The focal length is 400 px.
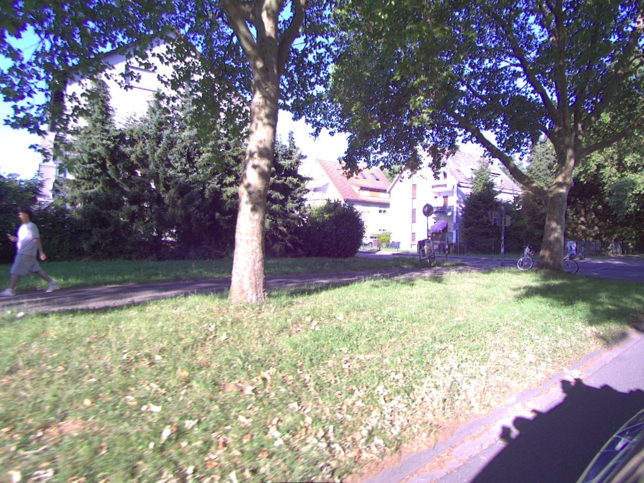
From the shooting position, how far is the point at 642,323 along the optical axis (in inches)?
289

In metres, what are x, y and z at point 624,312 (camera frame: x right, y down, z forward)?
(5.46, 1.24, 7.49)

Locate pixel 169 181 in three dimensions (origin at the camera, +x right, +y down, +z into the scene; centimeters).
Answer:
(-783, -294, 2010)

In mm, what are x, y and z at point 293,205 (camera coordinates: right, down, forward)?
(-1789, -2142, 24958)

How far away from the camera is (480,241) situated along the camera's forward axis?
39232mm

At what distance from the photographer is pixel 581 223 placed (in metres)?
52.0

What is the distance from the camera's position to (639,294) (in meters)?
9.99

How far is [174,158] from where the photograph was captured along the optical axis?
20557 mm

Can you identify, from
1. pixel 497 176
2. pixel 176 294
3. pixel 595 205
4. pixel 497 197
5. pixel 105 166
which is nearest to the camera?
pixel 176 294

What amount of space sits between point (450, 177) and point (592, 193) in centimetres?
1853

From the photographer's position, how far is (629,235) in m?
50.4

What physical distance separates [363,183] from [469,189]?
2222cm

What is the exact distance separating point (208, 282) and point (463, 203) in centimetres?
3592

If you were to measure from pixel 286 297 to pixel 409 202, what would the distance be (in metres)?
43.6

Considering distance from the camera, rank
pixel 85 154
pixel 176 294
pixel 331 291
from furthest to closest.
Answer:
pixel 85 154, pixel 331 291, pixel 176 294

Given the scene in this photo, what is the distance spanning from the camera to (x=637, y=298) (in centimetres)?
924

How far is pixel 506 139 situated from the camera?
21.3 metres

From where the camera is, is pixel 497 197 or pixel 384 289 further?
pixel 497 197

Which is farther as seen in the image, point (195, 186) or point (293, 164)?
point (293, 164)

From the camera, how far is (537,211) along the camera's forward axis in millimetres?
44186

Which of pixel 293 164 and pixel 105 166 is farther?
pixel 293 164

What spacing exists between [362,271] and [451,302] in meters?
6.48

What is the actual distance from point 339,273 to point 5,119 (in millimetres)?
9521
